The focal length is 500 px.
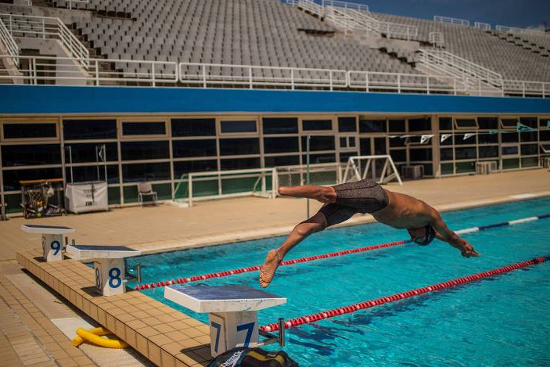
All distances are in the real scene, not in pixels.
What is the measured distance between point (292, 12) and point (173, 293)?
23846 millimetres

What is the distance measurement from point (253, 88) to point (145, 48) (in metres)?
3.71

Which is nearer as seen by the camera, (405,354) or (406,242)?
(405,354)

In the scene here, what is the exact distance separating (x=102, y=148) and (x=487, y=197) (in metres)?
10.1

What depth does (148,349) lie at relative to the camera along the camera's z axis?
3.91m

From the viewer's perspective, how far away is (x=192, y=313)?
5997 mm

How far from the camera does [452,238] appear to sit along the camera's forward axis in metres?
4.65

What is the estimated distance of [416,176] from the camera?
66.5 feet

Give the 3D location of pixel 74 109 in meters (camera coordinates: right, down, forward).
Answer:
(-4.84, -1.80, 12.28)

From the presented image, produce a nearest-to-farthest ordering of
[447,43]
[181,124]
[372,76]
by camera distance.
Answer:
[181,124] < [372,76] < [447,43]

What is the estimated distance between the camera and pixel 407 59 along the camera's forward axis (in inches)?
871

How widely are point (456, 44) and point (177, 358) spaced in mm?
27884

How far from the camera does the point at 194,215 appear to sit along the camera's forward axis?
476 inches

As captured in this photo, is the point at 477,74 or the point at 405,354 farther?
the point at 477,74

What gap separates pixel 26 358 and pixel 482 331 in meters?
4.12

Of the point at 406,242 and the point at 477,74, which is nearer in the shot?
the point at 406,242

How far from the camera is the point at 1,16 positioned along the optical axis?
651 inches

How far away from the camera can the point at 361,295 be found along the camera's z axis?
635 cm

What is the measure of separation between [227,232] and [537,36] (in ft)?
114

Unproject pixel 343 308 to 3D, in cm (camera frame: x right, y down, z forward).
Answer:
(70, 127, 512)

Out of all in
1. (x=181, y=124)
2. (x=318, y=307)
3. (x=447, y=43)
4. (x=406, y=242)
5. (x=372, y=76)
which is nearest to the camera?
(x=318, y=307)

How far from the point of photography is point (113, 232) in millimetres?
9933

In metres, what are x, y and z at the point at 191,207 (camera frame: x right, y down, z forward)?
(-2.26, 0.65, 13.71)
